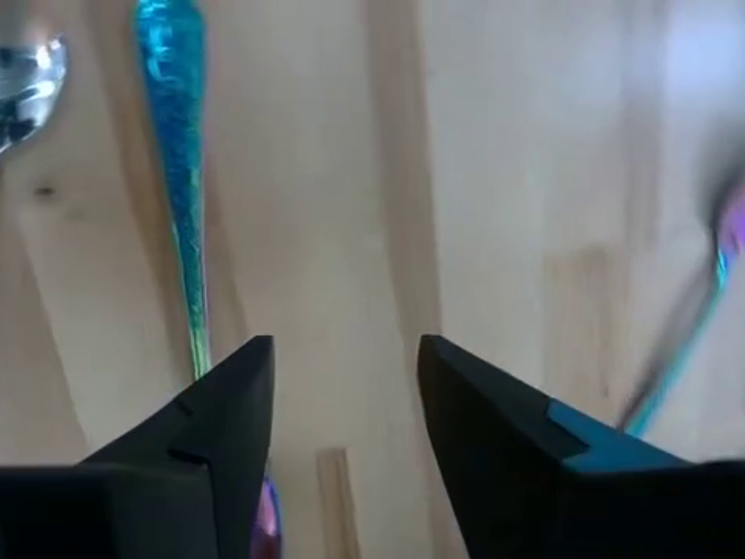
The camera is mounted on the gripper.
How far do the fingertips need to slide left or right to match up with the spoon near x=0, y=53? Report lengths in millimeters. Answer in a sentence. The lateral offset of the spoon near x=0, y=53 from the gripper fingertips is 93mm left.
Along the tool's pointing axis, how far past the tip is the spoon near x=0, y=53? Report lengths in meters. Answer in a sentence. Looking down the gripper's axis, the fingertips are behind the spoon near x=0, y=53 by 0.048m.
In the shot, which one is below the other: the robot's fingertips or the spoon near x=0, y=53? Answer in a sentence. The robot's fingertips appear below the spoon near x=0, y=53 in the shot.
